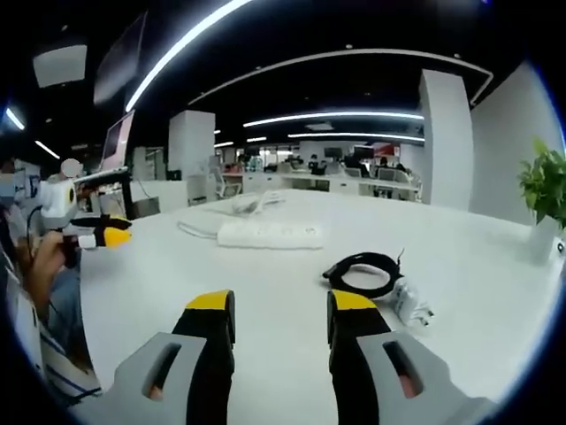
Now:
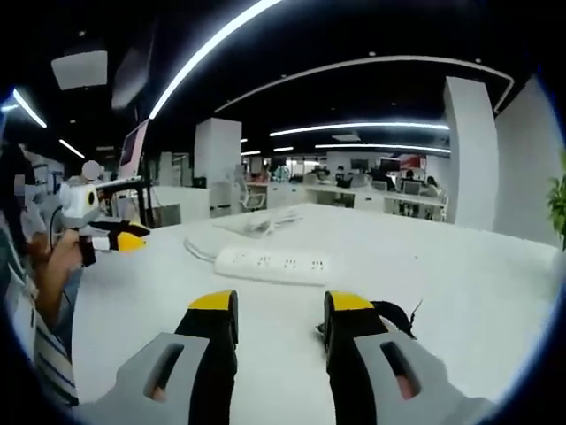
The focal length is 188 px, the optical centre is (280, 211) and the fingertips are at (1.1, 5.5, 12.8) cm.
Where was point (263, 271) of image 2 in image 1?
[262, 239]
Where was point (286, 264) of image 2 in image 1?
[282, 232]
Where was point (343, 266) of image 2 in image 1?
[332, 235]
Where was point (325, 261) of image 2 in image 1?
[317, 228]
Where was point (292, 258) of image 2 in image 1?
[287, 227]
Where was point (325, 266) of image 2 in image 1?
[317, 231]
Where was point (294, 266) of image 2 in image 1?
[290, 233]
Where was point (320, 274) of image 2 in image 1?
[313, 238]
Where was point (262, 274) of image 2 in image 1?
[261, 243]
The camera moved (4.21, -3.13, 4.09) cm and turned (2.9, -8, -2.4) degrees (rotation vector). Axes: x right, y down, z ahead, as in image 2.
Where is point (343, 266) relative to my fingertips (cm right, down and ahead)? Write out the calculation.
Same point in image 1: (332, 235)
Lens distortion: too large to triangulate
Estimated depth ≈ 35.3 cm
Right of the camera ≈ 12.7 cm
Down from the camera ≈ 11.1 cm
From the fingertips = (right, down, depth) − fingertips = (12.7, 11.1, 35.3) − (1.1, 5.5, 12.8) = (11.6, 5.6, 22.5) cm
Would the fingertips close on that exact spot? no
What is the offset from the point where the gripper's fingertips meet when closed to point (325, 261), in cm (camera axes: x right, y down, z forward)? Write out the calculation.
Same point in image 1: (317, 228)
Lens distortion: too large to triangulate
Estimated depth ≈ 30.9 cm
Right of the camera ≈ 7.6 cm
Down from the camera ≈ 8.6 cm
From the fingertips = (right, down, depth) − fingertips = (7.6, 8.6, 30.9) − (1.1, 5.5, 12.8) = (6.5, 3.1, 18.1) cm
Would the fingertips close on that exact spot? no
